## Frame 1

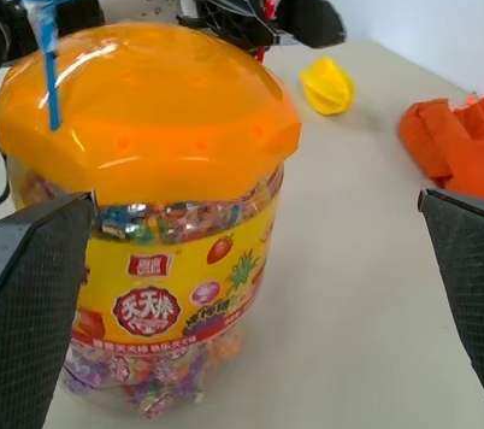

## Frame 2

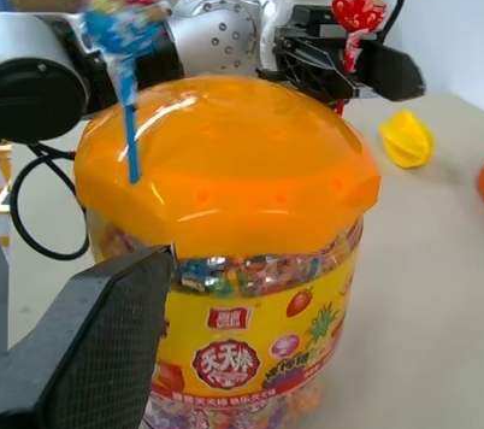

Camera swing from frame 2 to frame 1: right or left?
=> right
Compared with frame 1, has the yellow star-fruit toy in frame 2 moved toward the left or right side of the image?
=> right
